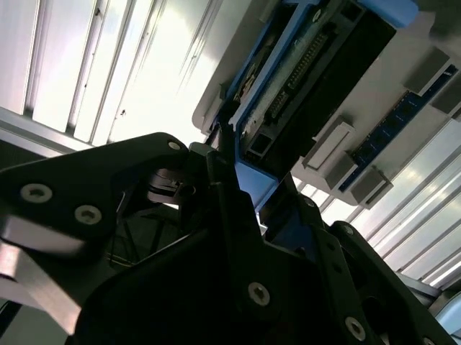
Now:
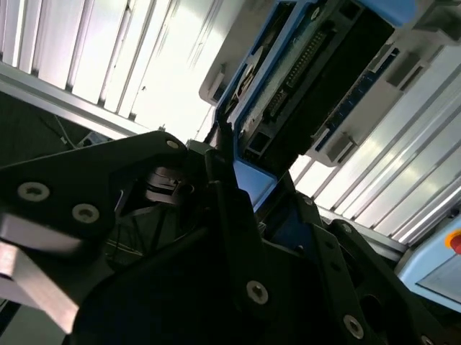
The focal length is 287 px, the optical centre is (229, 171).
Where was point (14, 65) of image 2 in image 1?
out of view
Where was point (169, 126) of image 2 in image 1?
hidden
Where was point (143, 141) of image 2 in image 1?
on the gripper
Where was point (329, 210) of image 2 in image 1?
hidden
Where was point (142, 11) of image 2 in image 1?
[117, 15]
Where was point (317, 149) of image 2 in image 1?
[341, 189]
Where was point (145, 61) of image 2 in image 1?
[123, 79]
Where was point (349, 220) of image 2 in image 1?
hidden
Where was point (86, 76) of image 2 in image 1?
[49, 98]
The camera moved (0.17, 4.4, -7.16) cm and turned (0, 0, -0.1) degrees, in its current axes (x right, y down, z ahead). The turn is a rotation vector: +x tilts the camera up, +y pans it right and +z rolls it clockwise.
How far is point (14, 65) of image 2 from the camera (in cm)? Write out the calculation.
In image 1: out of view, so can't triangulate
Estimated depth ≈ 32.8 cm
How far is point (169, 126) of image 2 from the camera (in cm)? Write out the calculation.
In image 1: hidden, so can't triangulate
Estimated depth ≈ 36.8 cm
